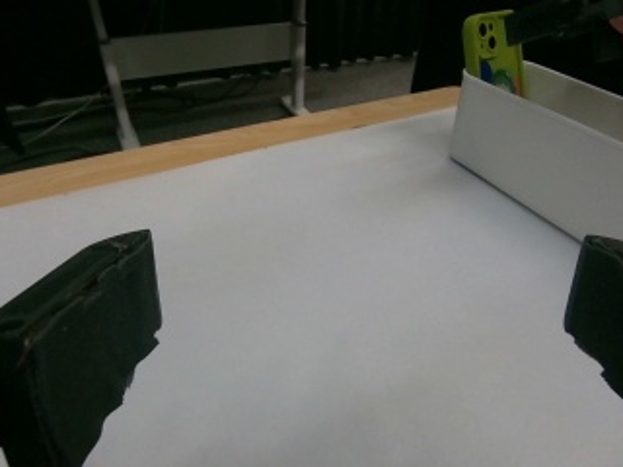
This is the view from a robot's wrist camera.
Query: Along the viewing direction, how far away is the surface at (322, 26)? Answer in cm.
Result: 234.9
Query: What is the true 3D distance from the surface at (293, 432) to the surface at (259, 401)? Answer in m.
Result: 0.026
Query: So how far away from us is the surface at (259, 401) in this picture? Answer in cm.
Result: 24.3
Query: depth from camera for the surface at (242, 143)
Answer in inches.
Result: 20.4
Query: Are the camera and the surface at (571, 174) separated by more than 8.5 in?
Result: yes
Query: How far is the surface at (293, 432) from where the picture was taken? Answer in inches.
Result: 9.1
